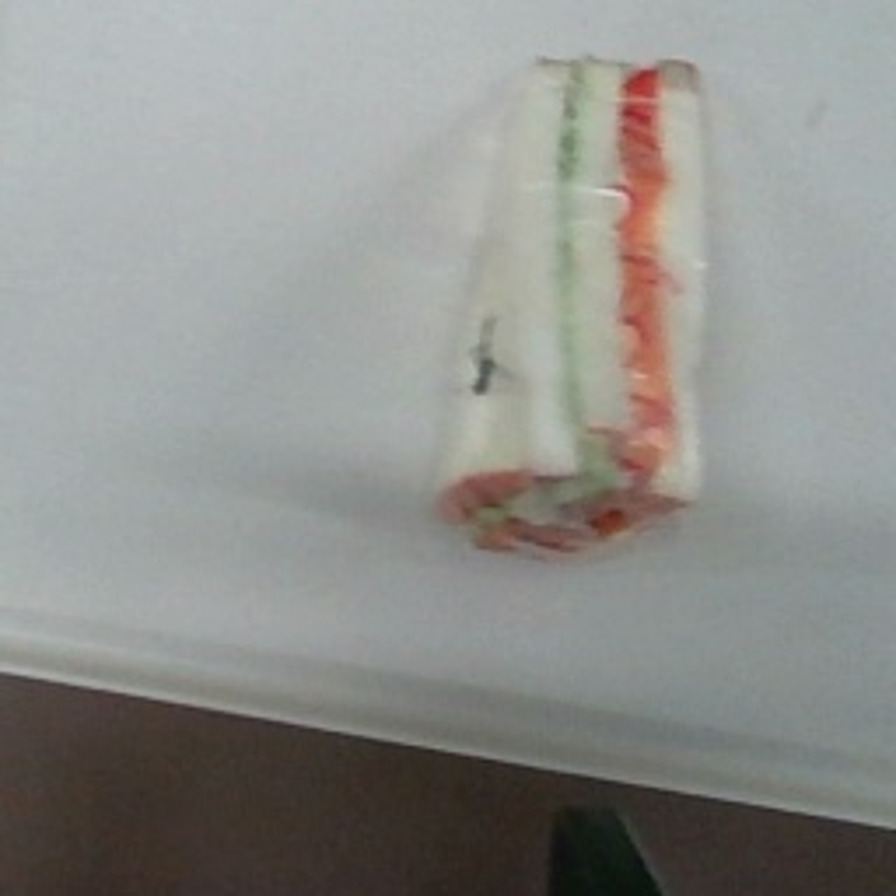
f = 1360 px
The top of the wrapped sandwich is 9.5 cm above the table.
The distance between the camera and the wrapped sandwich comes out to 32.7 cm.
